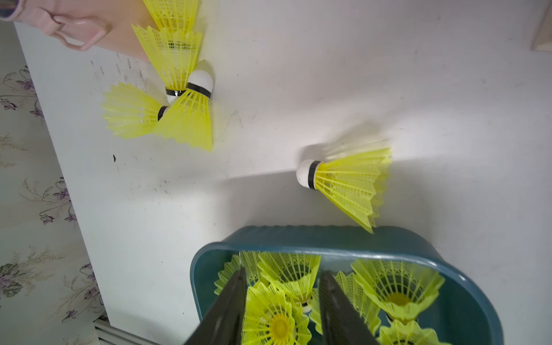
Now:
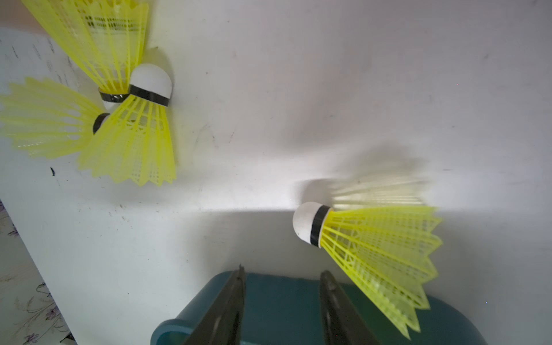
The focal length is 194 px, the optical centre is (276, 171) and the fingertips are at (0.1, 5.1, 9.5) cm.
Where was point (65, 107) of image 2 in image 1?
[140, 101]
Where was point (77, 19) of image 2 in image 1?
[165, 42]
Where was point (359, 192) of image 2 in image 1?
[343, 151]
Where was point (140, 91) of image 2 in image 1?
[194, 87]
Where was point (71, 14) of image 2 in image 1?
[162, 39]
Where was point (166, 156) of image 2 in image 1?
[208, 131]
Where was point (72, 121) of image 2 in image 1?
[144, 110]
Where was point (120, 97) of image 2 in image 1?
[179, 92]
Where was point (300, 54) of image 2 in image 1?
[301, 58]
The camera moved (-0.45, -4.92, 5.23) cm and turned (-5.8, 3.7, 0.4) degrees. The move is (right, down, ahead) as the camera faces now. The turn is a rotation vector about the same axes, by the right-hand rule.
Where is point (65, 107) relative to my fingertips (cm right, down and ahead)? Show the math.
Match in image 1: (140, 101)
Lens distortion: small
With the camera's turn undone = (140, 101) rotated by (5.8, -3.7, -0.4) degrees = (113, 75)
Disparity in x = 113 - 65 = 48 px
Pixels from centre = 113 - 276 = -163 px
Depth = (focal length · move right - pixels from centre · move ahead) / disparity = (194 · (-0.45) - (-163) · 5.23) / 48 = (-87.3 - (-852.49)) / 48 = 765.19 / 48 = 15.9 cm
Right of the camera ≈ -17.4 cm
Down from the camera ≈ -4.9 cm
From the fingertips = (right, down, depth) - fingertips = (-17.4, -4.9, 15.9) - (0.1, 5.1, 9.5) = (-17.5, -10.0, 6.4) cm
Would closing now pinch that exact spot? no
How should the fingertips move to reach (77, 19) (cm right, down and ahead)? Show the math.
Match in image 1: (165, 42)
Lens distortion: small
With the camera's turn undone = (165, 42) rotated by (5.8, -3.7, -0.4) degrees = (137, 6)
Disparity in x = 137 - 77 = 60 px
Pixels from centre = 137 - 276 = -139 px
Depth = (focal length · move right - pixels from centre · move ahead) / disparity = (194 · (-0.45) - (-139) · 5.23) / 60 = (-87.3 - (-726.97)) / 60 = 639.67 / 60 = 10.7 cm
Right of the camera ≈ -11.0 cm
Down from the camera ≈ -7.8 cm
From the fingertips = (right, down, depth) - fingertips = (-11.0, -7.8, 10.7) - (0.1, 5.1, 9.5) = (-11.1, -12.9, 1.2) cm
Would closing now pinch that exact spot? no
